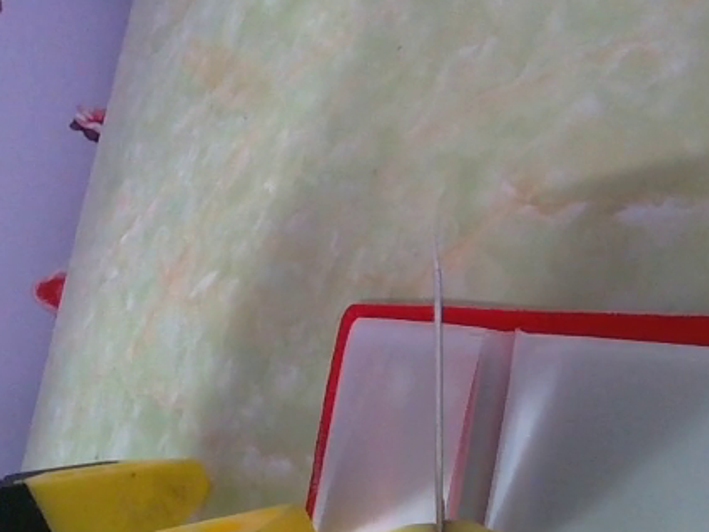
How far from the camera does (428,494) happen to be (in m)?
0.157

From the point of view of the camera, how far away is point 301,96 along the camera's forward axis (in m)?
0.294

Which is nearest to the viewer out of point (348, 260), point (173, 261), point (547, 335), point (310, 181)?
point (547, 335)

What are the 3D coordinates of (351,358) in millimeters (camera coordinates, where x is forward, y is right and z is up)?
(194, 0, -28)

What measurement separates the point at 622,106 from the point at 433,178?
6.5cm

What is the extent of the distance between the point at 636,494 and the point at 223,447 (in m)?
0.185

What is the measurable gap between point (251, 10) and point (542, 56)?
242 mm

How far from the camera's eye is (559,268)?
152 mm

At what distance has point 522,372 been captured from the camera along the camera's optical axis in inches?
5.84

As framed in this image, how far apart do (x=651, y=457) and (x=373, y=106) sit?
0.536ft

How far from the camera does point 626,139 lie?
0.480 feet

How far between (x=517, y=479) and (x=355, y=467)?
0.056 meters

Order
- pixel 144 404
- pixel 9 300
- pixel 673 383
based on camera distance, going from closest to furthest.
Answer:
1. pixel 673 383
2. pixel 144 404
3. pixel 9 300

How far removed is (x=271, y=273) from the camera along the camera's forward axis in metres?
0.273

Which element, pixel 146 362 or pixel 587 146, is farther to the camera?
pixel 146 362

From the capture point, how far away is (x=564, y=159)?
160 mm

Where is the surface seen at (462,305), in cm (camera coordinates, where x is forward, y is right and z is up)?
(17.6, 3.0, -1.1)

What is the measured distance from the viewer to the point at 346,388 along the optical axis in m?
0.193

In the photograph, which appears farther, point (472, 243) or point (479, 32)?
point (479, 32)

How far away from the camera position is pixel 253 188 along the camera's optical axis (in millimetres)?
310

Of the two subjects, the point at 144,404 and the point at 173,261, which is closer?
the point at 144,404

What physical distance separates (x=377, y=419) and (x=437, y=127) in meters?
0.093

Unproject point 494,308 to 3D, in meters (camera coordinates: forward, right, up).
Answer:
(0.165, 0.036, -0.011)
